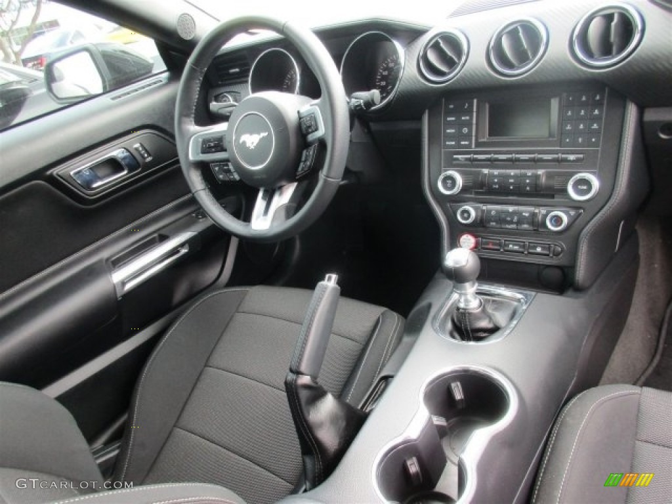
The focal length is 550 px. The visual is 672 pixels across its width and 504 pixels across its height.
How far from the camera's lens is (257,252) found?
1838mm

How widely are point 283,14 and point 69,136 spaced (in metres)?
0.63

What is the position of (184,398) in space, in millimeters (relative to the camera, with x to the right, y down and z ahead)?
(-349, 337, 1270)

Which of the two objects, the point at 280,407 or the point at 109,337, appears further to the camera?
the point at 109,337

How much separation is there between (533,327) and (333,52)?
896mm

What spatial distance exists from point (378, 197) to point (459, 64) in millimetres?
710

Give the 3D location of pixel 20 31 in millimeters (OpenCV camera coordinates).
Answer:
(-878, -614, 1535)

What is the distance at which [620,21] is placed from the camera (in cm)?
104

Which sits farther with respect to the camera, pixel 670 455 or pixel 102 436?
pixel 102 436

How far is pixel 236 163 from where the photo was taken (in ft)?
3.95

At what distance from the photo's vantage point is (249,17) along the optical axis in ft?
3.75

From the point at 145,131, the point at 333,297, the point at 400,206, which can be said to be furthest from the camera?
the point at 400,206

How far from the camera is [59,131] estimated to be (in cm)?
136

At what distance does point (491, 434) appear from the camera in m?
0.82

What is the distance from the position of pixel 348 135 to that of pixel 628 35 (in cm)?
56

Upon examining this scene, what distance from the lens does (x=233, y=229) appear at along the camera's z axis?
1.25 metres

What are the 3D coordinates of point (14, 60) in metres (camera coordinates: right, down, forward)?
(-0.89, -0.53, 1.54)

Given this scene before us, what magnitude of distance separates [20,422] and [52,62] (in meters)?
1.09

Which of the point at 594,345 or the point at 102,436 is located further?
the point at 102,436

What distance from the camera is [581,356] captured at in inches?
42.7

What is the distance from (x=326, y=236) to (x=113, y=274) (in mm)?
799

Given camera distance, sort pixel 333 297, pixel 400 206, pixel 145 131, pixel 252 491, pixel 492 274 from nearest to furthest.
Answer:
1. pixel 333 297
2. pixel 252 491
3. pixel 492 274
4. pixel 145 131
5. pixel 400 206

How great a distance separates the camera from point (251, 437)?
1.12 m
